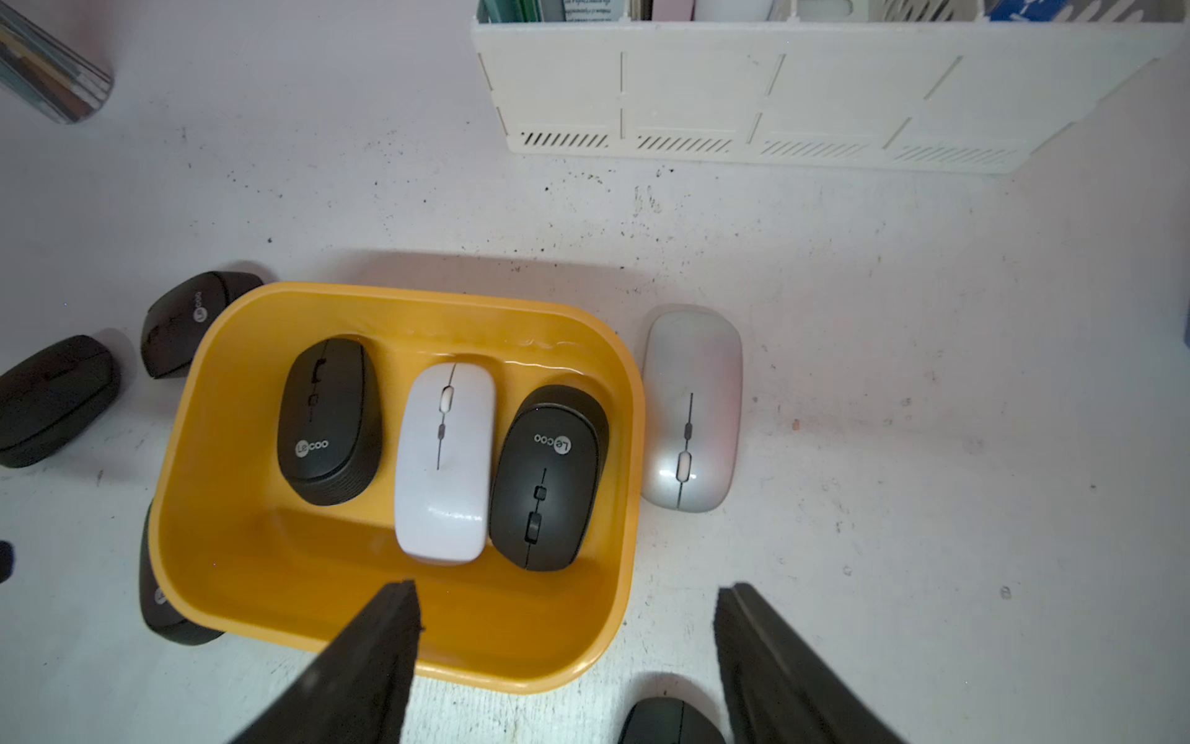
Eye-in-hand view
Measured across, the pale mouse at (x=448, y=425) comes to 56 millimetres.
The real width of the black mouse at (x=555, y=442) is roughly 57 millimetres.
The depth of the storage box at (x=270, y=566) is 245 millimetres.
